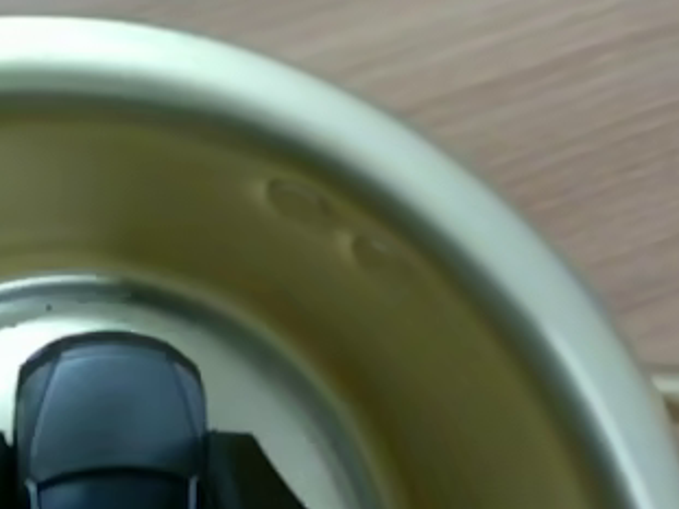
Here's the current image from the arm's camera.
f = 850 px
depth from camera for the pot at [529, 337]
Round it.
11 cm
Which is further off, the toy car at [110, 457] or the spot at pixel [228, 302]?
the spot at pixel [228, 302]
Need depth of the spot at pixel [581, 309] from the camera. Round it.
11 cm
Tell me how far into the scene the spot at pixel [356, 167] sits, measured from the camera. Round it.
11 cm
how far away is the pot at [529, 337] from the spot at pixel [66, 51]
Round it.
7 cm
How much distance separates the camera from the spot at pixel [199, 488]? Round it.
11 cm
